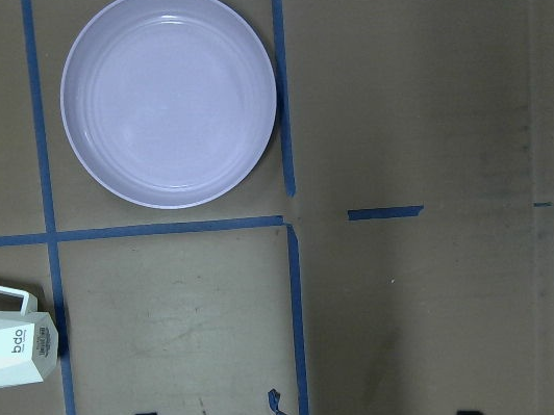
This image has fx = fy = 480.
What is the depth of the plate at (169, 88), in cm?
44.4
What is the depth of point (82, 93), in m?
0.455
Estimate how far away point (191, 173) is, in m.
0.467
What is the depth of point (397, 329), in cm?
48.4
